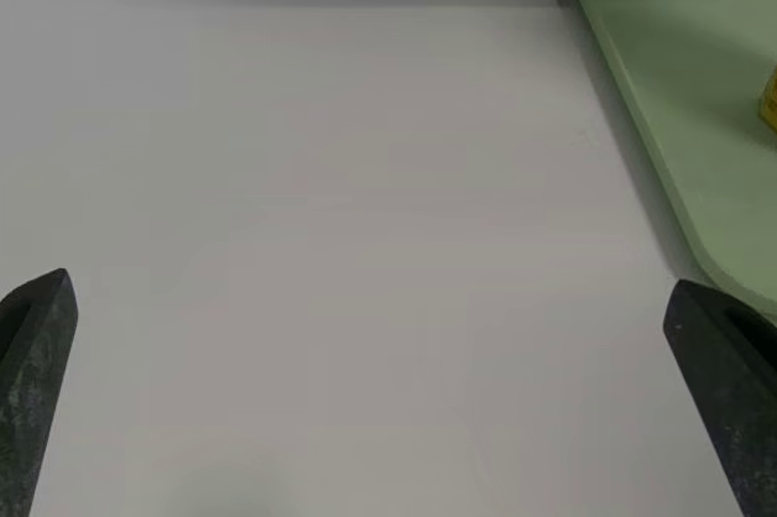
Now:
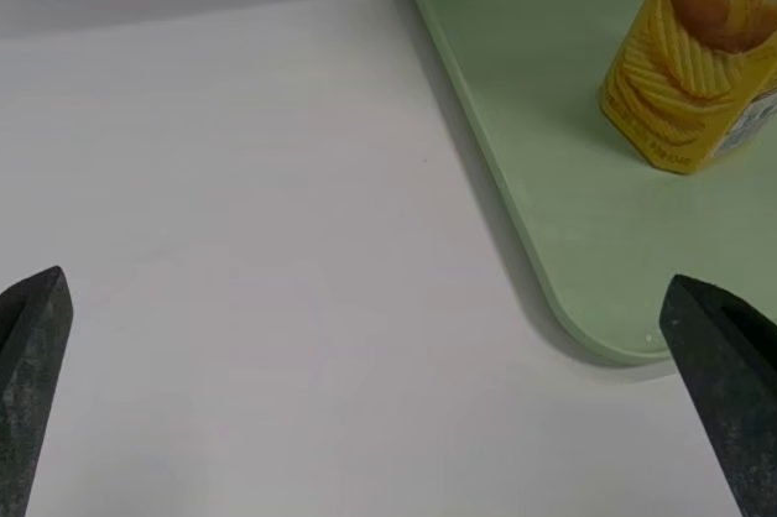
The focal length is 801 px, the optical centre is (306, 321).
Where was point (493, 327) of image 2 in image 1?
[635, 269]
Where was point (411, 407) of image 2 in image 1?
[547, 320]
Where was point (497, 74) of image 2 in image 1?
[658, 77]
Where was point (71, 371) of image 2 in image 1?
[233, 244]
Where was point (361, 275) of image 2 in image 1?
[510, 211]
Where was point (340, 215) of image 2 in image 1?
[496, 164]
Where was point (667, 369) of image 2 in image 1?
out of view
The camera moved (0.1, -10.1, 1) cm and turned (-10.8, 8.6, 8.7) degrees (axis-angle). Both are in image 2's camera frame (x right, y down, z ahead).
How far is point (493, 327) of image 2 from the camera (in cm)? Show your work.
Same point in image 1: (635, 269)
Lens distortion: small
Corrected for the turn = (635, 269) rotated by (10.8, -8.6, -8.7) degrees = (488, 80)
Parallax in y = 80 - 327 = -247 px
Pixels from centre = 80 - 321 = -241 px
Depth = (focal length · move down - pixels from centre · move ahead) / parallax = (801 · (-10.1) - (-241) · 1) / (-247) = (-8090.1 - (-241)) / (-247) = -7849.1 / (-247) = 31.8 cm
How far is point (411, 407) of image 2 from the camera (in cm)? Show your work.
Same point in image 1: (547, 320)
Lens distortion: small
Corrected for the turn = (547, 320) rotated by (10.8, -8.6, -8.7) degrees = (410, 143)
Parallax in y = 143 - 407 = -264 px
Pixels from centre = 143 - 321 = -178 px
Depth = (focal length · move down - pixels from centre · move ahead) / parallax = (801 · (-10.1) - (-178) · 1) / (-264) = (-8090.1 - (-178)) / (-264) = -7912.1 / (-264) = 30.0 cm
